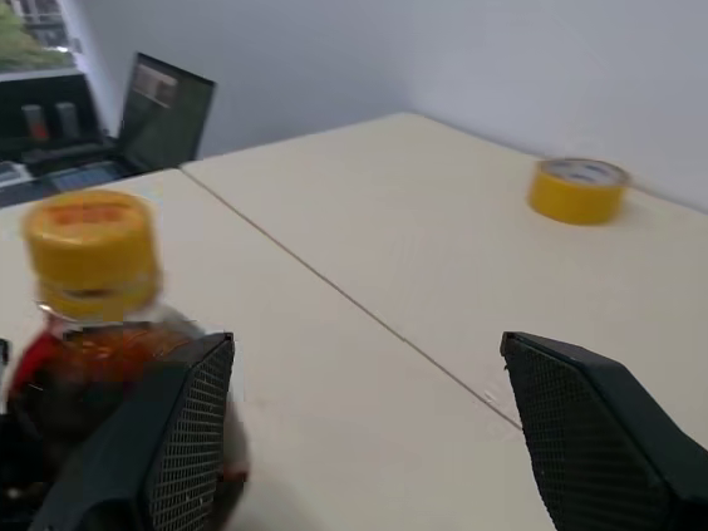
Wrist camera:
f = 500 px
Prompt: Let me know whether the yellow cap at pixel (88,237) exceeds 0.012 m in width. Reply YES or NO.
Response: YES

